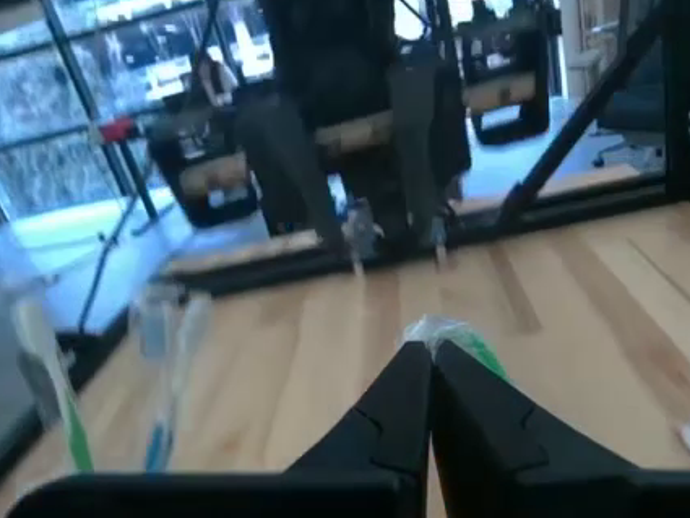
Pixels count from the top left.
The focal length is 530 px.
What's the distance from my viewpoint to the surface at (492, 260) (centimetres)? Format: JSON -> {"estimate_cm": 61}
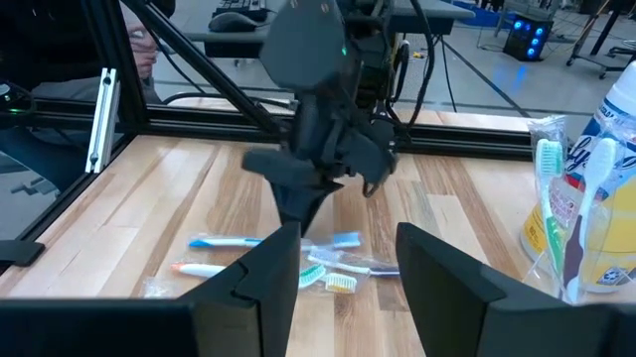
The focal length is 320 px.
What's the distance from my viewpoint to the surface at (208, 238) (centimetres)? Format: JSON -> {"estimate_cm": 36}
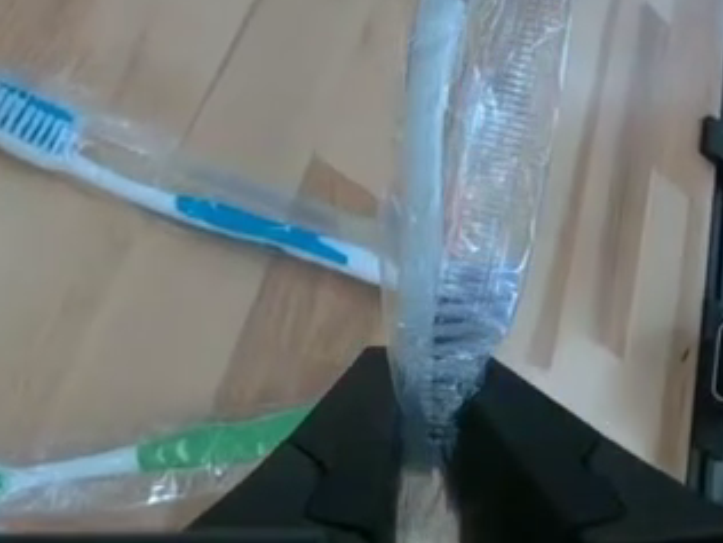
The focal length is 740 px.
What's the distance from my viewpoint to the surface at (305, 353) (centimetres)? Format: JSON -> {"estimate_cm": 25}
